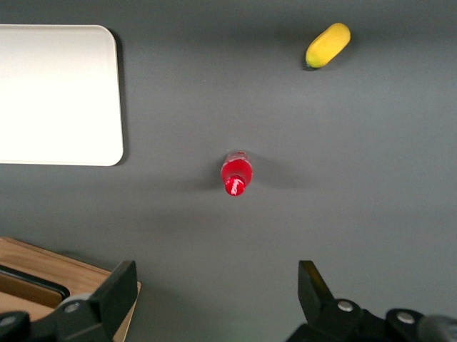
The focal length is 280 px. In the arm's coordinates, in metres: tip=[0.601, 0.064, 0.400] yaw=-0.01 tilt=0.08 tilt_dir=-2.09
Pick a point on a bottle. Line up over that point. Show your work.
Bottle: at (237, 167)
Where the gripper would land: (232, 176)
Gap right in the picture ≈ 0.006 m
Gap up in the picture ≈ 0.005 m
Picture right, in the arm's axes = (cos(yaw), sin(yaw)) = (cos(-0.01), sin(-0.01)) = (1.000, -0.010)
Picture up, in the arm's axes = (-sin(yaw), cos(yaw)) = (0.010, 1.000)
Move = gap right × picture right + gap up × picture up = 0.006 × (1.000, -0.010) + 0.005 × (0.010, 1.000) = (0.006, 0.005) m
Target = tip + move = (0.601, 0.064) + (0.006, 0.005) = (0.607, 0.069) m
Length of the move = √(0.006² + 0.005²) = 0.008 m
Lined up before the move (within 0.02 m)? 0.008 < 0.02, so yes
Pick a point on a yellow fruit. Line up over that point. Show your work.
Yellow fruit: at (332, 40)
Where the gripper would land: (232, 176)
Gap right in the picture ≈ 0.165 m
Gap up in the picture ≈ 0.203 m
Picture right, in the arm's axes = (cos(yaw), sin(yaw)) = (cos(-0.01), sin(-0.01)) = (1.000, -0.010)
Picture up, in the arm's axes = (-sin(yaw), cos(yaw)) = (0.010, 1.000)
Move = gap right × picture right + gap up × picture up = 0.165 × (1.000, -0.010) + 0.203 × (0.010, 1.000) = (0.167, 0.201) m
Target = tip + move = (0.601, 0.064) + (0.167, 0.201) = (0.768, 0.265) m
Length of the move = √(0.167² + 0.201²) = 0.261 m
Lined up before the move (within 0.02 m)? 0.261 ≥ 0.02, so no
